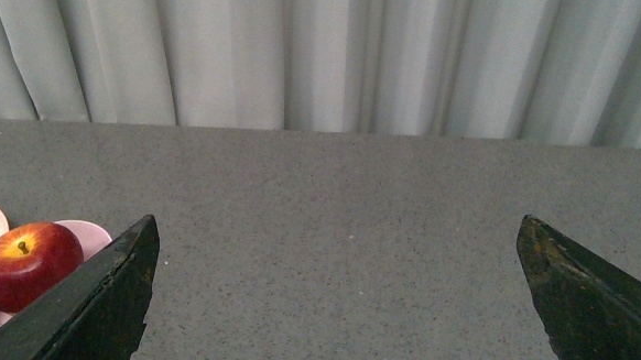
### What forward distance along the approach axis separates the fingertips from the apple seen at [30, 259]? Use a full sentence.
Along where the gripper points, the separation between its tips and the apple seen at [30, 259] is 17.7 centimeters.

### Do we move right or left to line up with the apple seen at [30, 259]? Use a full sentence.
The apple seen at [30, 259] lies to the gripper's left.

